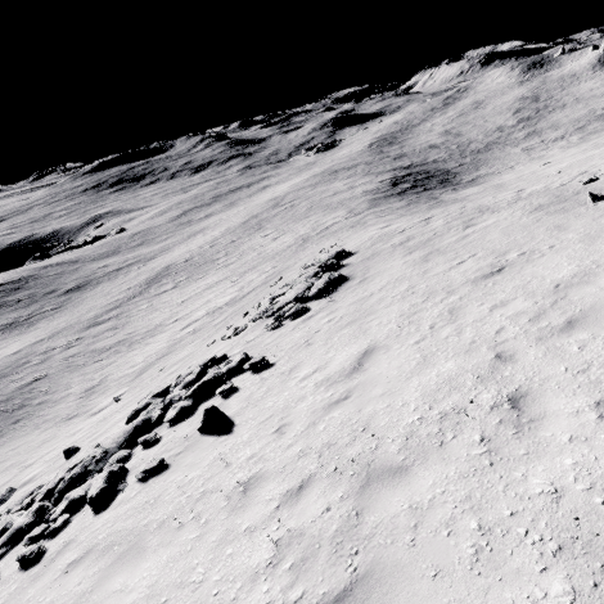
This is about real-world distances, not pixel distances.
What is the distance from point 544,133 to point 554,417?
220 feet

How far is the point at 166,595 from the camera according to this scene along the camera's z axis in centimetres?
533

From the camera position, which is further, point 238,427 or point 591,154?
point 591,154

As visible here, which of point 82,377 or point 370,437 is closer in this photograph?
point 370,437

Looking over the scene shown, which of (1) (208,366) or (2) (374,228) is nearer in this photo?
(1) (208,366)

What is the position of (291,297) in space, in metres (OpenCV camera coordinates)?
(-0.44, -0.22, 17.52)

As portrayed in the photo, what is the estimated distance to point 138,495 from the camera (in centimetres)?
837

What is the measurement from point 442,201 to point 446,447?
27.9m

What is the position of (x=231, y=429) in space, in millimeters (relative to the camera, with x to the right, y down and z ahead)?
(-1510, 2760, 9091)

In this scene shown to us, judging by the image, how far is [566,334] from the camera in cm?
658

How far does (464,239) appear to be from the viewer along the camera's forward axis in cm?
1553

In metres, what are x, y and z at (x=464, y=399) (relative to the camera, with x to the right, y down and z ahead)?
(2.43, 1.44, 6.12)

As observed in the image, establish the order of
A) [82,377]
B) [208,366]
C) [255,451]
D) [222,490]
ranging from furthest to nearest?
1. [82,377]
2. [208,366]
3. [255,451]
4. [222,490]

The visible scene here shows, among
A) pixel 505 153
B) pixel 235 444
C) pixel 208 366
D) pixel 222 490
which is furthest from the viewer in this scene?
pixel 505 153

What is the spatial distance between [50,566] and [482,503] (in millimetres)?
7685

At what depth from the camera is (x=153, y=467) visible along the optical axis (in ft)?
29.3

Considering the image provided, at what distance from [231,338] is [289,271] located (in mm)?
9280

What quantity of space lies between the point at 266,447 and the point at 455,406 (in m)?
3.47

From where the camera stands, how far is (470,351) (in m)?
7.38

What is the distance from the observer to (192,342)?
23.5 m

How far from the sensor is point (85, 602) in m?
6.04

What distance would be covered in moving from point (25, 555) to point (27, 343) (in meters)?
34.3

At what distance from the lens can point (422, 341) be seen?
28.4 feet
